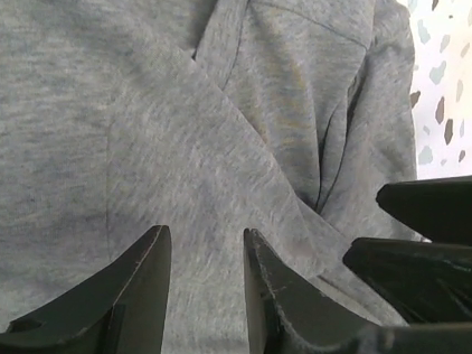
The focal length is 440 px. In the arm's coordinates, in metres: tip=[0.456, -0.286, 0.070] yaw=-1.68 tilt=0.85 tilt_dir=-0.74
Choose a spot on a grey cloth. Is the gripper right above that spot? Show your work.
Grey cloth: at (47, 120)
Going straight down, the gripper lands at: (161, 209)
Offset right in the image ≈ -0.039 m
Offset up in the image ≈ 0.038 m
Image right, in the arm's axes = (cos(yaw), sin(yaw)) = (cos(-1.68), sin(-1.68)) = (-0.109, -0.994)
Image up, in the arm's axes = (-sin(yaw), cos(yaw)) = (0.994, -0.109)
Move = offset right × image right + offset up × image up = -0.039 × (-0.109, -0.994) + 0.038 × (0.994, -0.109) = (0.042, 0.035) m
Goal = tip + move = (0.456, -0.286) + (0.042, 0.035) = (0.498, -0.251) m
Length of the move = √(0.042² + 0.035²) = 0.055 m
Lined up (within 0.02 m)? 0.055 ≥ 0.02, so no
